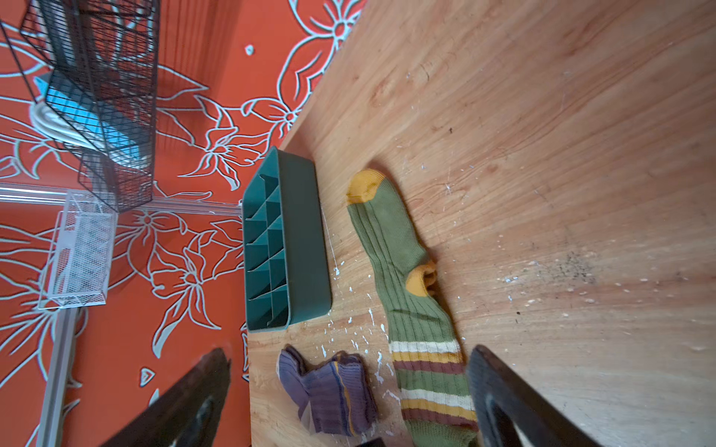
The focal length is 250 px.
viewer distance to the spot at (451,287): 0.26 m
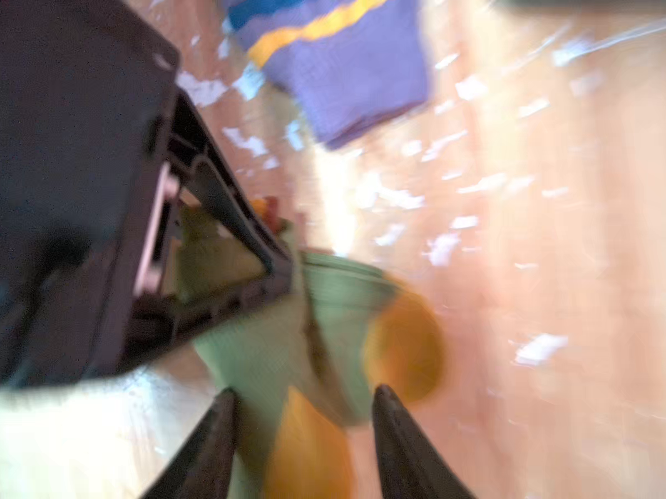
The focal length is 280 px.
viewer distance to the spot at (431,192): 0.17 m
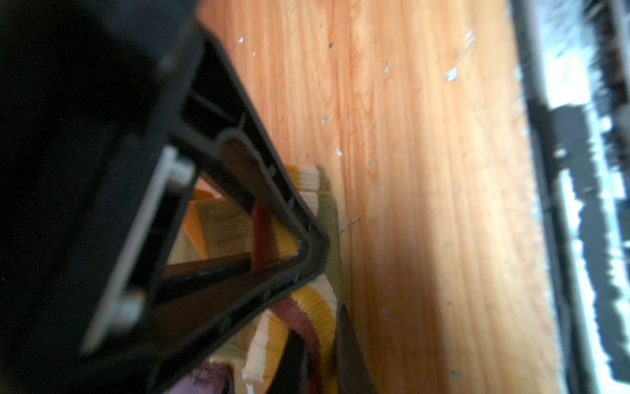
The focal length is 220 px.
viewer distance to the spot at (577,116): 0.07 m
